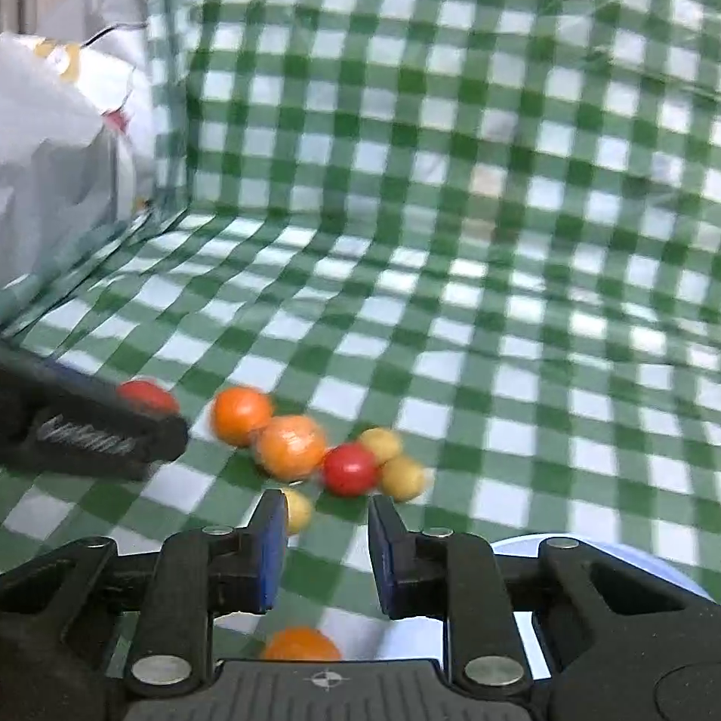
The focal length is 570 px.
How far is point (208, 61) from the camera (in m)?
0.551
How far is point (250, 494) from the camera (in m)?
0.321
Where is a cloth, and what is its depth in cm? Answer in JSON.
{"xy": [558, 193], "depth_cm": 51.9}
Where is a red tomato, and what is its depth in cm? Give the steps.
Position in the image: (348, 469)
Edges: (322, 469), (377, 469)
Apparent size = 377 − 322 = 55 px
Real size ≈ 3.2 cm
Depth = focal length × real size / apparent size = 570 × 3.2 / 55 = 33.2 cm
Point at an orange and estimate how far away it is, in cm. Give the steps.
Position in the image: (243, 411)
Edges: (217, 436), (258, 390)
Apparent size = √((258 − 217)² + (436 − 390)²) = 62 px
Real size ≈ 3.7 cm
Depth = focal length × real size / apparent size = 570 × 3.7 / 62 = 34.0 cm
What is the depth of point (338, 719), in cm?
5.0
